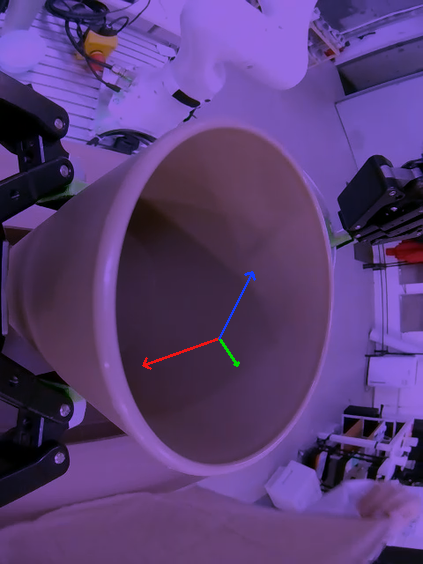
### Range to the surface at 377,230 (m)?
0.23 meters.

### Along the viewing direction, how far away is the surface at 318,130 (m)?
2.92 meters.

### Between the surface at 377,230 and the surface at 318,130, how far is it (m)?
3.29 meters.

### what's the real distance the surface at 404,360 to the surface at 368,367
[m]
0.46 meters.

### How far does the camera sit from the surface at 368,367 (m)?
3.23 meters.

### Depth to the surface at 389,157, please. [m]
3.14 meters.

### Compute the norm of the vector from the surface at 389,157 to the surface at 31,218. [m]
3.96 meters.

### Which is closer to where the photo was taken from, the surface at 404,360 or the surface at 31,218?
The surface at 31,218.

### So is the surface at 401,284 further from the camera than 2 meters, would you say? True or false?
True.

